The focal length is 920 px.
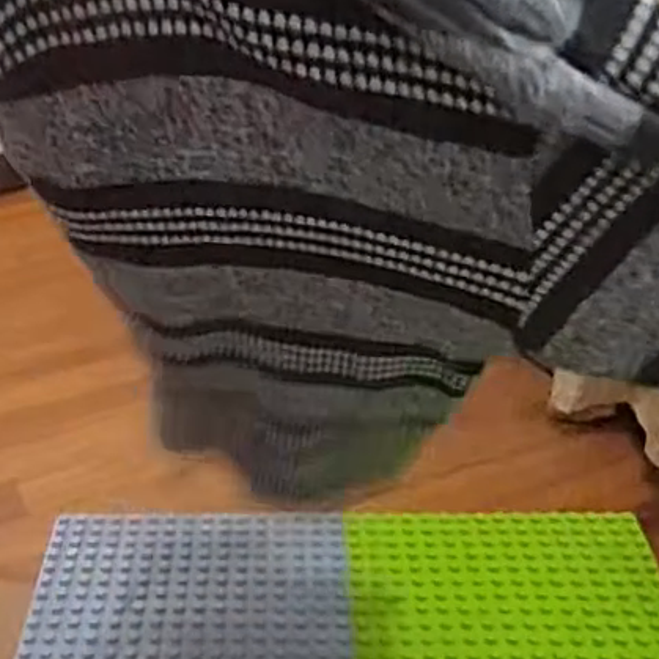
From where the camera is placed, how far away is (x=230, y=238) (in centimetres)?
43.2

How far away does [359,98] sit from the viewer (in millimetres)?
368

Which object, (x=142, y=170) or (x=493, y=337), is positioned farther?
(x=493, y=337)

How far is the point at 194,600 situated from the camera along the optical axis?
69.7cm

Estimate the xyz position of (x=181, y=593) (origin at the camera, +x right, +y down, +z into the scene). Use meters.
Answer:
(-0.118, 0.210, 0.702)

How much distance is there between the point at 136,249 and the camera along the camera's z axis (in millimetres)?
435

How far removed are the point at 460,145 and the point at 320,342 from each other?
0.147 metres

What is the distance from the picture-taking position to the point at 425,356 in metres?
0.479

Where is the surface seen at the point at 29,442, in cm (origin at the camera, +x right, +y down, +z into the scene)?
(-47.5, 17.7, 141.2)

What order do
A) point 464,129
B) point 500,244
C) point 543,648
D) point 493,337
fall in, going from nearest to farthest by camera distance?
point 464,129 → point 500,244 → point 493,337 → point 543,648

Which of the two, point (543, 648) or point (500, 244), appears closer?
point (500, 244)

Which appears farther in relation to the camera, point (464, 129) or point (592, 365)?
point (592, 365)

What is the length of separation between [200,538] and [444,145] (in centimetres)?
48.8

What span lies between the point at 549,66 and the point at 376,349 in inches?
7.66

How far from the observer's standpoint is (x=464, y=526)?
786mm

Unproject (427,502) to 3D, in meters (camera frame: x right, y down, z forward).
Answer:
(0.149, 0.266, 1.399)

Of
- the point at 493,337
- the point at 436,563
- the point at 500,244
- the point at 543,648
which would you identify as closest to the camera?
the point at 500,244

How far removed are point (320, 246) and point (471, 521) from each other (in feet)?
1.412

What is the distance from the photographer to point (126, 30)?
0.359 metres

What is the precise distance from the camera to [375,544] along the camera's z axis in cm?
76.6

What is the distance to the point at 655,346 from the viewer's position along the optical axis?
16.98 inches

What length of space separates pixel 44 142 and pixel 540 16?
19.3cm

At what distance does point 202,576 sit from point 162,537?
0.061 meters
